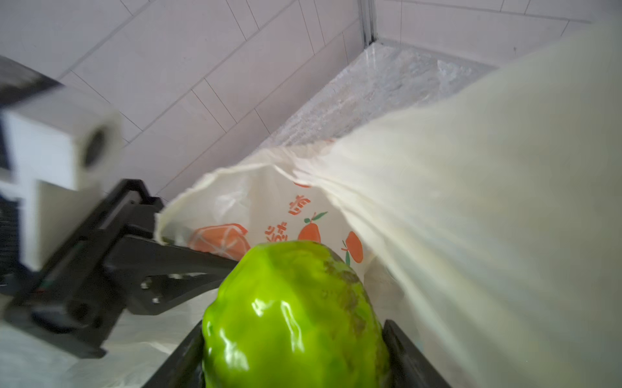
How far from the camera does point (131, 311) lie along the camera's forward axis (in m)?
0.153

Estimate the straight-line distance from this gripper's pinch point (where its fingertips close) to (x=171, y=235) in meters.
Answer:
0.107

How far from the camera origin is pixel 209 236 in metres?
0.151

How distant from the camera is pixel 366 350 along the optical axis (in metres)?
0.069

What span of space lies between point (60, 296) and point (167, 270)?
0.153 feet

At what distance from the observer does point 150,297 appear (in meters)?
0.150

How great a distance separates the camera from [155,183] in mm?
559

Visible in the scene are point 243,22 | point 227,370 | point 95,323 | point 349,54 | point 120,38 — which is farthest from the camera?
point 349,54

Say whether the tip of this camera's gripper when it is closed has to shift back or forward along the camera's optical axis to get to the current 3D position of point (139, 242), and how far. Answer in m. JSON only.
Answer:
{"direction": "forward", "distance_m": 0.042}

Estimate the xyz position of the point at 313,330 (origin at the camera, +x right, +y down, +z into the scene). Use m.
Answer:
(0.003, 0.035, 0.064)

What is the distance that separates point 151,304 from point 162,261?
4.0cm

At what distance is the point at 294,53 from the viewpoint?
55.7cm

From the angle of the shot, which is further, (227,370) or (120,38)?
(120,38)

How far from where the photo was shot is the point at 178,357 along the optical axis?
0.072 meters

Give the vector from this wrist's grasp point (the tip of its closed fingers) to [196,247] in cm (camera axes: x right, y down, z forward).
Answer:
(-7.4, -2.2, 5.5)

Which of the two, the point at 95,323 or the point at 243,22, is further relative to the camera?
the point at 243,22

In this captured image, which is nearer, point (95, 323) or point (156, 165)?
point (95, 323)

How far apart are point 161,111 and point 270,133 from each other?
27.2 cm

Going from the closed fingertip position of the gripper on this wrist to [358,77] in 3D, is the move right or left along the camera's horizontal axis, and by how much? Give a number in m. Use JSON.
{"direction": "right", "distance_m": 0.139}

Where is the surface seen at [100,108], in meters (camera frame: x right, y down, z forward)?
(-0.097, -0.043, 0.105)

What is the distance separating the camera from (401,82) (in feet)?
1.600

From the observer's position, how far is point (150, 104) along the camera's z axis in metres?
0.466

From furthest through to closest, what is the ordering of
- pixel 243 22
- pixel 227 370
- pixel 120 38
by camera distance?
pixel 243 22 → pixel 120 38 → pixel 227 370

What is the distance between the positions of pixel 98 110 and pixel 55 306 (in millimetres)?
93

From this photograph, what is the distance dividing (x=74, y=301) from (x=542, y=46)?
62.4 centimetres

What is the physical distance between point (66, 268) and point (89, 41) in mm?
453

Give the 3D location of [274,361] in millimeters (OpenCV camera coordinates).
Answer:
(-8, 44, 65)
